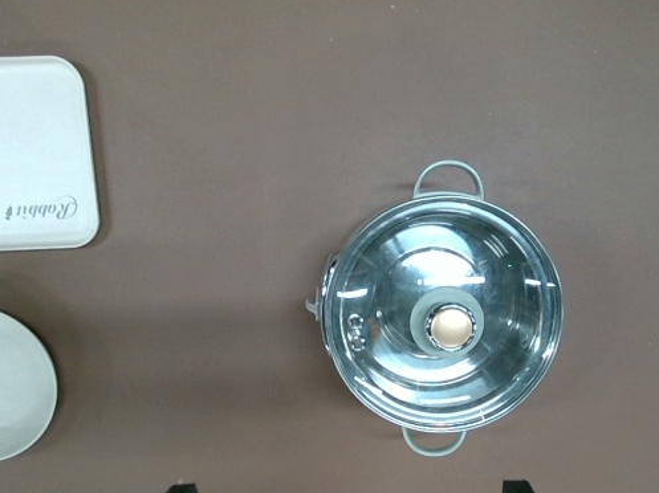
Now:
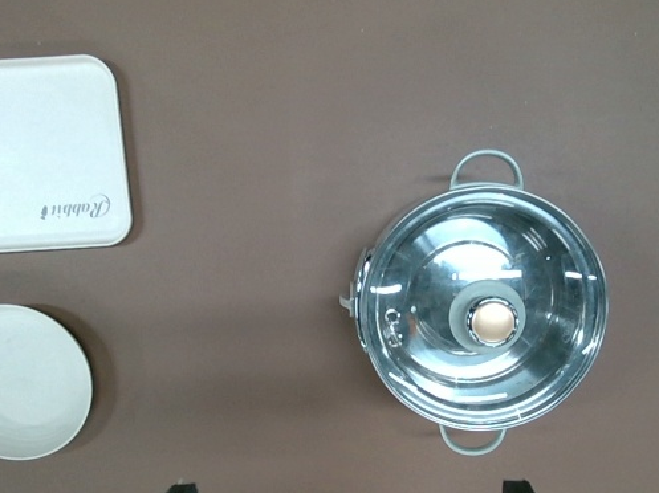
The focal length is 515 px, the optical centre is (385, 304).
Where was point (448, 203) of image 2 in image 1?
[411, 211]
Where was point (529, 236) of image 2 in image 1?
[491, 243]
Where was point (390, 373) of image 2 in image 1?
[354, 376]
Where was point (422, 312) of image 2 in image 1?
[387, 315]
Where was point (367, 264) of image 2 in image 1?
[332, 269]
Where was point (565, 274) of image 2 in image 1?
[525, 281]
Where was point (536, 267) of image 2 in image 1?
[497, 273]
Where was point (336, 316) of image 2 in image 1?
[302, 319]
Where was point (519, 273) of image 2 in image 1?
[481, 279]
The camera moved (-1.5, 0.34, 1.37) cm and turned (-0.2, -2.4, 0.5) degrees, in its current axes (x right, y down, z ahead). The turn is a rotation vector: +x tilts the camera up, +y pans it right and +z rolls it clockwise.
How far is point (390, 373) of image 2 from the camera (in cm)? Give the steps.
Same point in image 1: (354, 376)
Lens distortion: small
With the camera's turn undone = (354, 376) rotated by (0.2, 2.4, -0.5) degrees = (376, 374)
Parallax in x = 376 − 390 = -14 px
Pixels from centre = 376 − 385 = -9 px
Depth = (focal length × move right − pixels from centre × move ahead) / parallax = (515 × (-1.5) − (-9) × 1.37) / (-14) = (-772.5 − (-12.33)) / (-14) = -760.17 / (-14) = 54.3 cm
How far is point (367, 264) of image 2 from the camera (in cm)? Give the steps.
Same point in image 1: (332, 269)
Lens distortion: small
With the camera's turn undone = (332, 269) rotated by (0.2, 2.4, -0.5) degrees = (353, 268)
Parallax in x = 353 − 367 = -14 px
Pixels from centre = 353 − 385 = -32 px
Depth = (focal length × move right − pixels from centre × move ahead) / parallax = (515 × (-1.5) − (-32) × 1.37) / (-14) = (-772.5 − (-43.84)) / (-14) = -728.66 / (-14) = 52.0 cm
